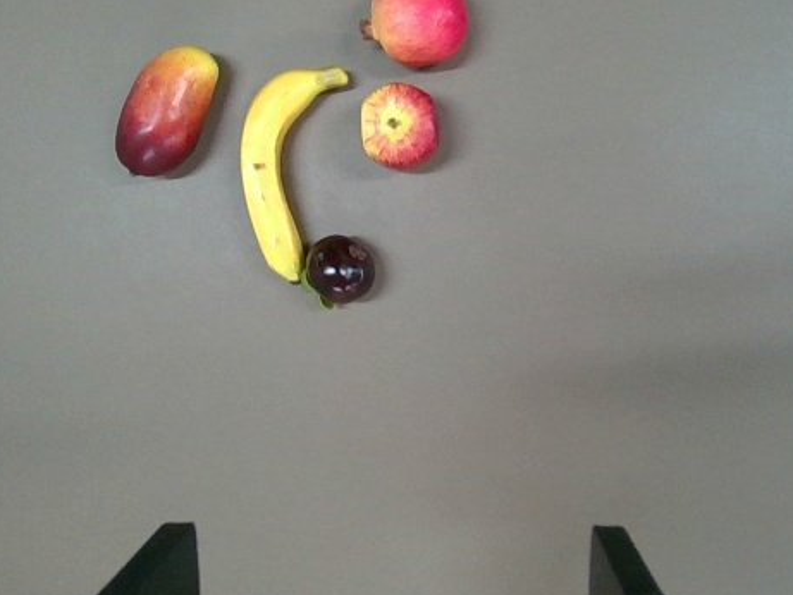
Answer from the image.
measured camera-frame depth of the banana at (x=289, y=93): 56.7 cm
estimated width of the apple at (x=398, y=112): 6.1 cm
